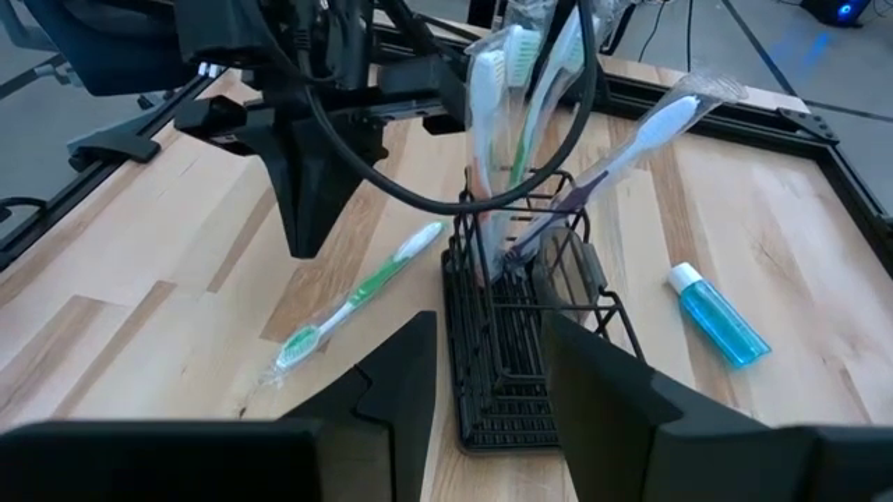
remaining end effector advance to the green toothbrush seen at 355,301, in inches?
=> 8.0 in
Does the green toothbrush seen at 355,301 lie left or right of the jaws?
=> left
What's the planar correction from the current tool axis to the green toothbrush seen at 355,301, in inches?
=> left by 3.1 in / down by 3.7 in
